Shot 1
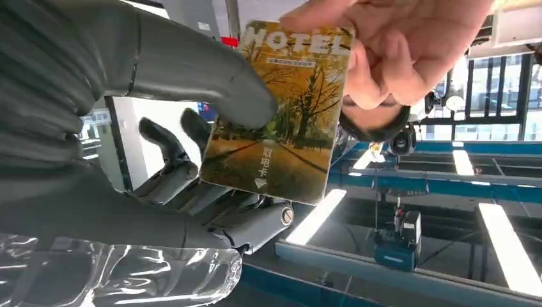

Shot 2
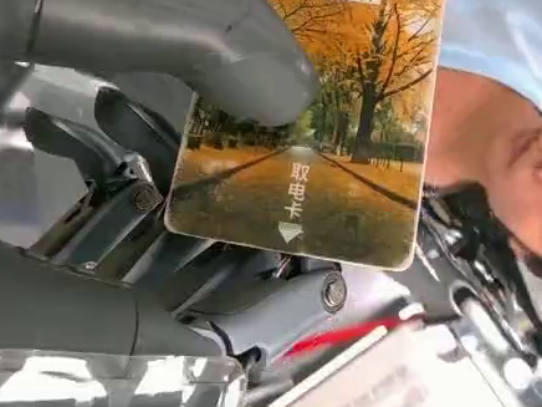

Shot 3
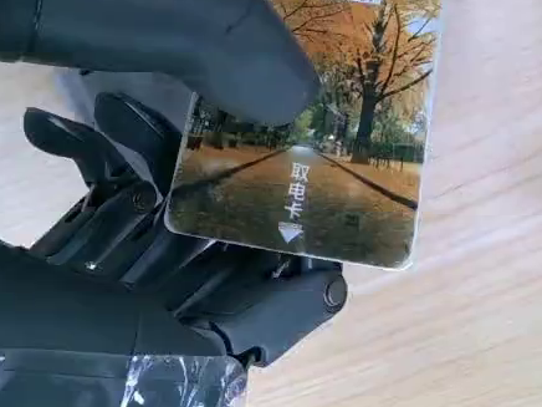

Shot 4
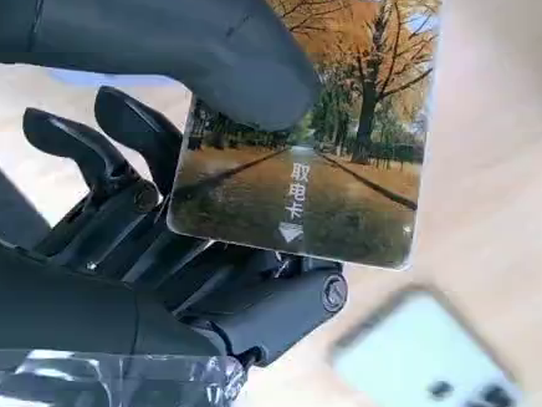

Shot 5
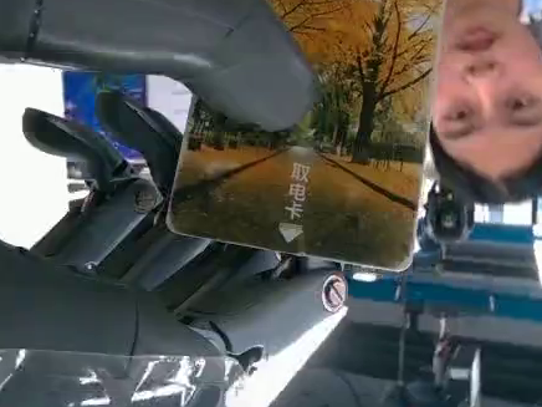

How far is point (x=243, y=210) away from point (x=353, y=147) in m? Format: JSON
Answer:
{"estimate_m": 0.03}
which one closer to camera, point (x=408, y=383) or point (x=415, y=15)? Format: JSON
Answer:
{"estimate": "point (x=415, y=15)"}
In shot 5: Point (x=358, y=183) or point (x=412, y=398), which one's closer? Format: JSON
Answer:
{"estimate": "point (x=358, y=183)"}
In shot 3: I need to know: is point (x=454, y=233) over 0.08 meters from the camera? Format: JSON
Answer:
{"estimate": true}
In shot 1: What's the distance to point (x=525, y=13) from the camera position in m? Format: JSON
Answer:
{"estimate_m": 1.98}
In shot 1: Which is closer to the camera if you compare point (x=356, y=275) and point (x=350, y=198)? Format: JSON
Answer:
{"estimate": "point (x=356, y=275)"}
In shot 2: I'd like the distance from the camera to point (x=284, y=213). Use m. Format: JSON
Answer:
{"estimate_m": 0.12}
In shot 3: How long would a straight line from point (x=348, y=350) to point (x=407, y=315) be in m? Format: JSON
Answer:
{"estimate_m": 0.03}
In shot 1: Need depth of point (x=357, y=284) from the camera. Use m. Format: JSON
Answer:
{"estimate_m": 2.17}
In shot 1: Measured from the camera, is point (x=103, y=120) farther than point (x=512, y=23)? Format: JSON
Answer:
{"estimate": true}
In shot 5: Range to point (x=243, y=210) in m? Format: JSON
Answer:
{"estimate_m": 0.12}
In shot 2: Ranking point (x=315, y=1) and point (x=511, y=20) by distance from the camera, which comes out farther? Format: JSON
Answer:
{"estimate": "point (x=511, y=20)"}
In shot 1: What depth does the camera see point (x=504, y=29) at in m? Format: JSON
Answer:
{"estimate_m": 2.11}
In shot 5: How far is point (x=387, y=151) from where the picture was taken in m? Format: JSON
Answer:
{"estimate_m": 0.12}
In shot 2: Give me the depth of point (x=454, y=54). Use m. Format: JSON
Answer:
{"estimate_m": 0.65}
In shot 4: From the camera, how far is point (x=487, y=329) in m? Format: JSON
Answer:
{"estimate_m": 0.39}
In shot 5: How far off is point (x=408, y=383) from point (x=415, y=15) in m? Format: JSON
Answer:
{"estimate_m": 2.12}
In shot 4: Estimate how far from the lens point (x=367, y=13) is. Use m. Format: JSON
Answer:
{"estimate_m": 0.12}
